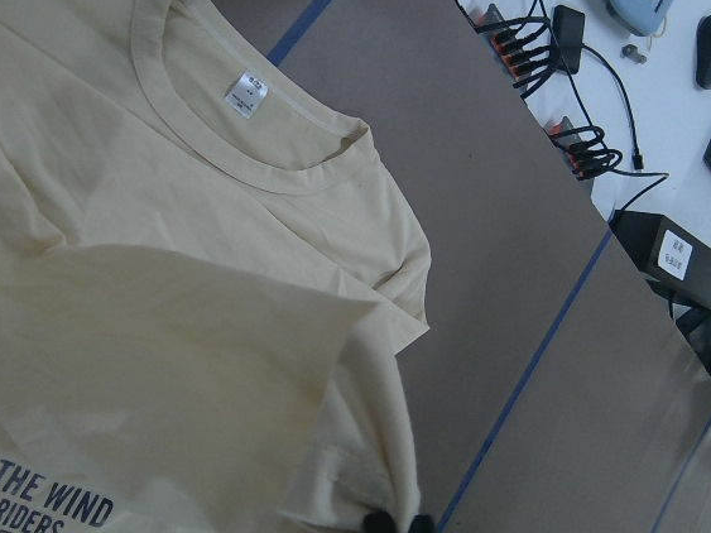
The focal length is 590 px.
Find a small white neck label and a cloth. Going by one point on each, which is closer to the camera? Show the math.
Small white neck label: pixel (246, 96), depth ≈ 38.9 cm
Cloth: pixel (190, 277), depth ≈ 22.6 cm
Compare the depths: 22.6 < 38.9
Closer to the camera: cloth
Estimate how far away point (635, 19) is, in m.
0.75
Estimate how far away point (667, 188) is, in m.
0.88
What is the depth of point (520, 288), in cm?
57.3
